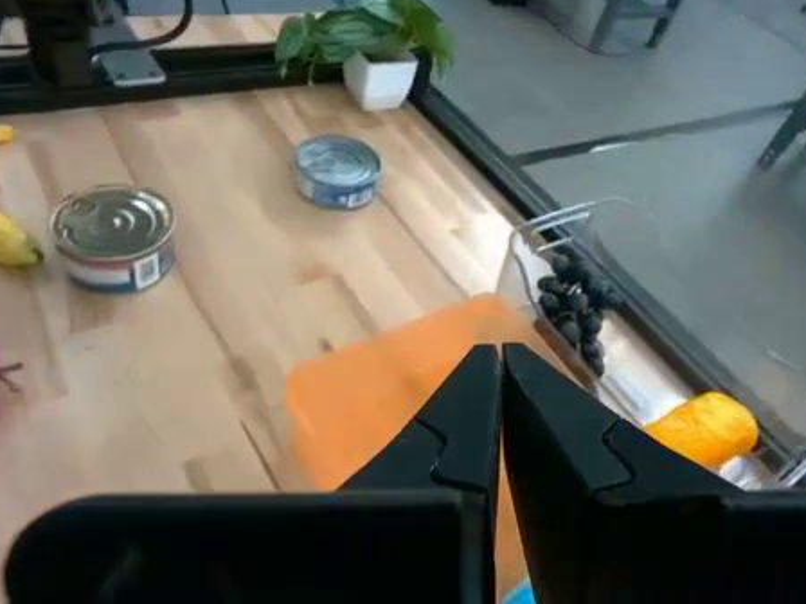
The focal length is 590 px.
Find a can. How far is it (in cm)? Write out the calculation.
Location: (112, 220)
Endpoints: (112, 186), (112, 292)
Span in pixels = 292 - 186 = 106 px
Real span: about 8.5 cm
Depth = focal length * real span / span in pixels = 590 * 8.5 / 106 = 47.3 cm
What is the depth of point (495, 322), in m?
0.467
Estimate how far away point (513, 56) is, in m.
3.036
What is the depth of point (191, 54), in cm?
67.2
